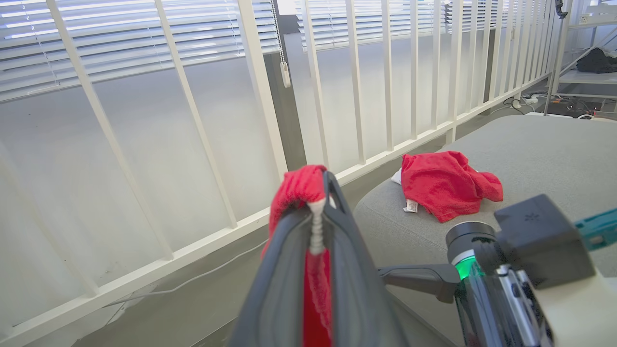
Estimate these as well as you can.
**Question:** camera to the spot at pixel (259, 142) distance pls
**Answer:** ~39.0 in.

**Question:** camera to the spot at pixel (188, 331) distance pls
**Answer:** ~25.4 in.

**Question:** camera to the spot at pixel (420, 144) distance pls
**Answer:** ~48.0 in.

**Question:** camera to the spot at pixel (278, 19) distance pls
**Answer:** ~31.7 in.

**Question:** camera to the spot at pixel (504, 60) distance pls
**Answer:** ~65.6 in.

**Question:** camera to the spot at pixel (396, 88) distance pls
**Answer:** ~46.8 in.

